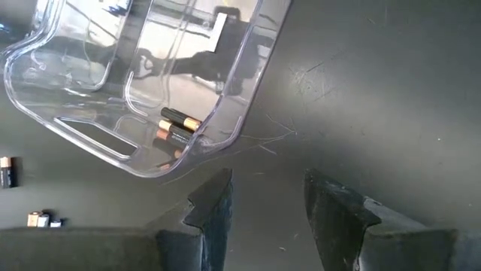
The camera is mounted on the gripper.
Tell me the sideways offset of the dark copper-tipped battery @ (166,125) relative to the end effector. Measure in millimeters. left: 88mm
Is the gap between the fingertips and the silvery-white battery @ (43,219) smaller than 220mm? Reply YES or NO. NO
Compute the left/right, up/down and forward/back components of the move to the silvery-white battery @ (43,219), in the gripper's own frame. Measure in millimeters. left: 261mm, then down: 149mm, then forward: 153mm
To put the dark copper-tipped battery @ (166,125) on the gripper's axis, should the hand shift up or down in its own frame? down
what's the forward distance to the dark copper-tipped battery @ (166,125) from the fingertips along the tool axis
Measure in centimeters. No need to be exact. approximately 14cm
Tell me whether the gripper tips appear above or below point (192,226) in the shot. above
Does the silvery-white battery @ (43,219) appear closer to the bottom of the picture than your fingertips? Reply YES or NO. YES
